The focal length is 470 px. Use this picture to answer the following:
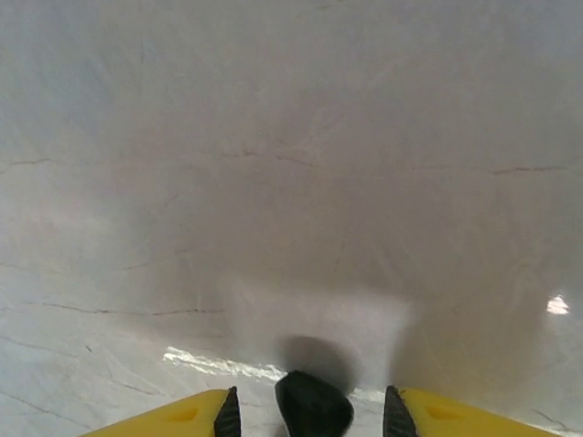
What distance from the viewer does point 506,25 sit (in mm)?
60

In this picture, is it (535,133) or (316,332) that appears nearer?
(535,133)

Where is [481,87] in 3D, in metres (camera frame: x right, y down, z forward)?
(0.026, -0.018, 0.064)

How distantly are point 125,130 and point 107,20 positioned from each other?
0.017 metres

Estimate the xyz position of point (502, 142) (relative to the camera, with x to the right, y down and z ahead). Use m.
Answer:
(0.030, -0.011, 0.066)

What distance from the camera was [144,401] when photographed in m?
0.114

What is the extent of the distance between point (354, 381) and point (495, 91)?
60 mm

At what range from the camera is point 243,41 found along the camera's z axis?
6.9 centimetres

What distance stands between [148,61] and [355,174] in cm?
3.7

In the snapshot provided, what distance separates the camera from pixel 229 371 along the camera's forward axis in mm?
101

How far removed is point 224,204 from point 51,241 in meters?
0.041

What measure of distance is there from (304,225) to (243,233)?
0.012 m

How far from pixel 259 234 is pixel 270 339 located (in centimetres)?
2.4

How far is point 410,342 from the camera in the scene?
0.280 ft

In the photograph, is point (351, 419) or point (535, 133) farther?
point (351, 419)

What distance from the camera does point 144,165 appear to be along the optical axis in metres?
0.083

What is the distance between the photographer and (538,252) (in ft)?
0.235

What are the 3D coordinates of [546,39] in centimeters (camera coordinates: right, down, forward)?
(3.2, -2.3, 5.9)

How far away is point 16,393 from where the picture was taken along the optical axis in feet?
0.414

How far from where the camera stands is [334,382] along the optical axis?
94mm
